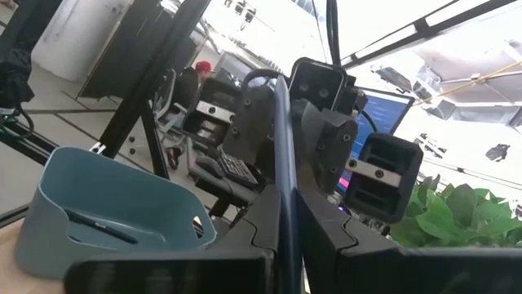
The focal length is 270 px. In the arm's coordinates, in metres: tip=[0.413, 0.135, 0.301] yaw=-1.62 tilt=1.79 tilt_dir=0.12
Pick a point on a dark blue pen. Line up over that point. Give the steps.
Dark blue pen: at (281, 163)
Spot straight below the gripper: (287, 193)
Offset right in the image ≈ -0.008 m
Offset up in the image ≈ 0.006 m
Image right, in the arm's axes = (cos(yaw), sin(yaw)) = (cos(-1.62), sin(-1.62)) = (-0.049, -0.999)
Image up, in the arm's axes = (-sin(yaw), cos(yaw)) = (0.999, -0.049)
Move = offset right · image right + offset up · image up = -0.008 · (-0.049, -0.999) + 0.006 · (0.999, -0.049) = (0.006, 0.008) m
Goal = tip + move = (0.413, 0.135) + (0.006, 0.008) = (0.419, 0.143) m
Distance to move = √(0.006² + 0.008²) = 0.010 m
Lined up already (within 0.02 m)? 0.010 < 0.02, so yes
